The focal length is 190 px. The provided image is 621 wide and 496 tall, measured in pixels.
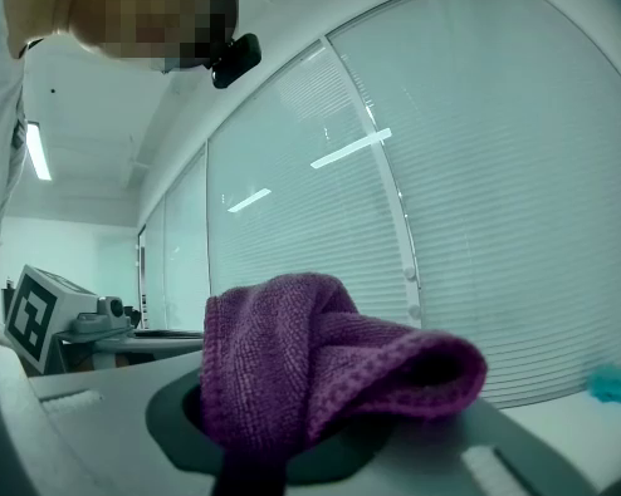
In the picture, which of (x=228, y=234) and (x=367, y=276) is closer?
(x=367, y=276)

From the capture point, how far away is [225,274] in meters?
1.04

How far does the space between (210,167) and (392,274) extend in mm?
1353

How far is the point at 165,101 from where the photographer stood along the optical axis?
152.3 centimetres

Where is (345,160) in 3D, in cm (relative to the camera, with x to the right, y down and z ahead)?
(13.3, -32.0, 66.4)

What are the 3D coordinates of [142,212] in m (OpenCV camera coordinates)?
(-2.973, -0.648, 2.568)

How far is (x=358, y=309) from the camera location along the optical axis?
62.8 cm

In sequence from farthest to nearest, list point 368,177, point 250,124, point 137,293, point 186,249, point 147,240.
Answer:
point 137,293 > point 147,240 > point 186,249 > point 250,124 > point 368,177

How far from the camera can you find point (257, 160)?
0.93m

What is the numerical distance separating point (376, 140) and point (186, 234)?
1.52m

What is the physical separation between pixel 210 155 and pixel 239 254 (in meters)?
0.87

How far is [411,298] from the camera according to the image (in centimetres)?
53.1

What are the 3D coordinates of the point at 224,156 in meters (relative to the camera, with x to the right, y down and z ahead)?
(-0.563, -0.626, 1.115)

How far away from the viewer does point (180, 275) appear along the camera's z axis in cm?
143.5

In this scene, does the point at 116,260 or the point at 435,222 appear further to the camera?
the point at 116,260

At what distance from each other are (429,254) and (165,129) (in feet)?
10.53

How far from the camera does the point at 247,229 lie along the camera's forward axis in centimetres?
94.5

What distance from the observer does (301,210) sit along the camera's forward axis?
2.513ft

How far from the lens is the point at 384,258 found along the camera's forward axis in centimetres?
59.1

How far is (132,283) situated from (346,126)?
167.29 inches

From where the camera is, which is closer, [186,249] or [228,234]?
[228,234]

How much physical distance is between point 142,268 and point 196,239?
2.79 metres

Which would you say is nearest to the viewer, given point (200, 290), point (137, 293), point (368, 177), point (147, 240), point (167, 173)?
point (368, 177)
